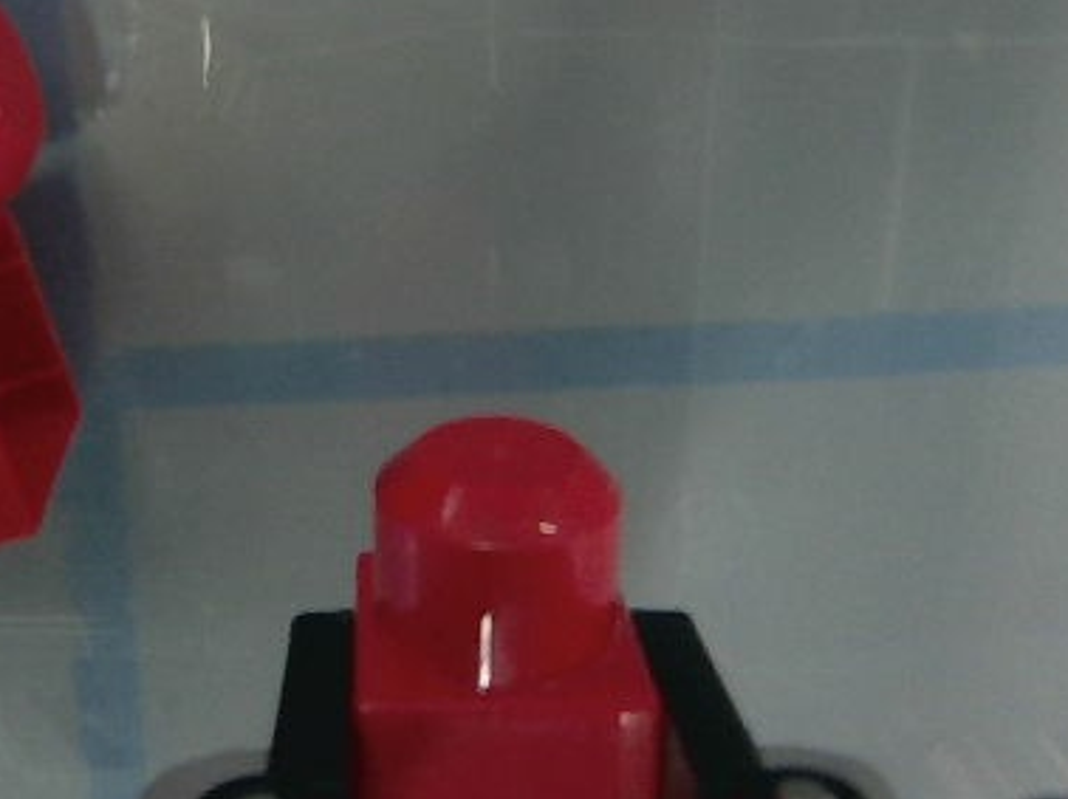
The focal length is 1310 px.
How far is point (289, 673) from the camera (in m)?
0.141
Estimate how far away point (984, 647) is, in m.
0.212
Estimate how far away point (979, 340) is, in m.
0.194
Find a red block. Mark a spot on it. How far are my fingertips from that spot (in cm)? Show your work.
Where the fingertips would meet: at (490, 692), depth ≈ 16.0 cm
Red block: at (509, 718), depth ≈ 13.2 cm
Ahead = object depth − fingertip depth = 13.2 − 16.0 = -2.8 cm
Right of the fingertips ≈ 0.0 cm
Down from the fingertips ≈ -0.8 cm
Straight-line distance = √(ahead² + right² + down²) = √((-2.8)² + 0.0² + (-0.8)²) = 2.9 cm
